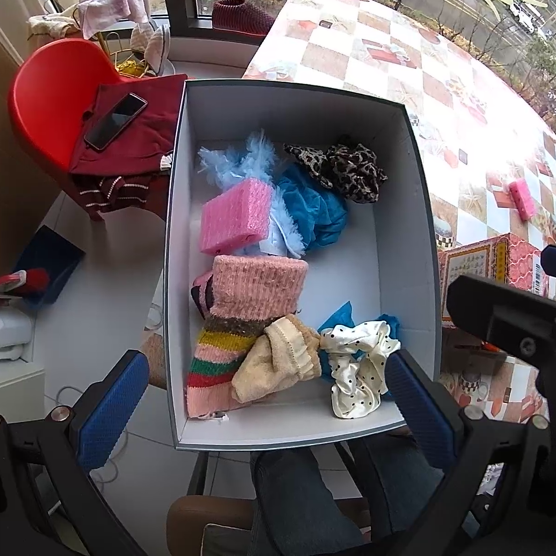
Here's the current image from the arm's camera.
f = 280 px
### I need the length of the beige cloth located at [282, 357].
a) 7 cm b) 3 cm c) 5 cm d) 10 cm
a

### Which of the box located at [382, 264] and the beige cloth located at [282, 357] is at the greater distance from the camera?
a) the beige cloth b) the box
b

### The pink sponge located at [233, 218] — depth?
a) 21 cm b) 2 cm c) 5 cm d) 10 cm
a

